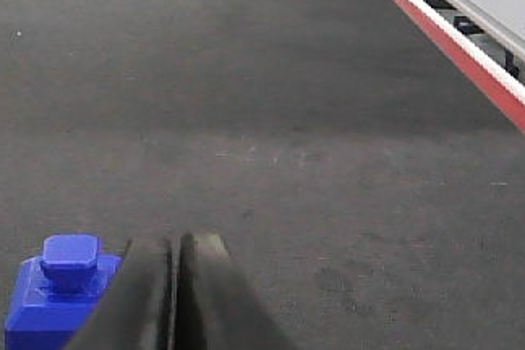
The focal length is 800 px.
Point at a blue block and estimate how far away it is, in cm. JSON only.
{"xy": [59, 289], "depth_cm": 30.4}
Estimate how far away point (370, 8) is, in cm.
99.6
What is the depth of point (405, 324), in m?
0.409
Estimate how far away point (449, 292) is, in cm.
43.7
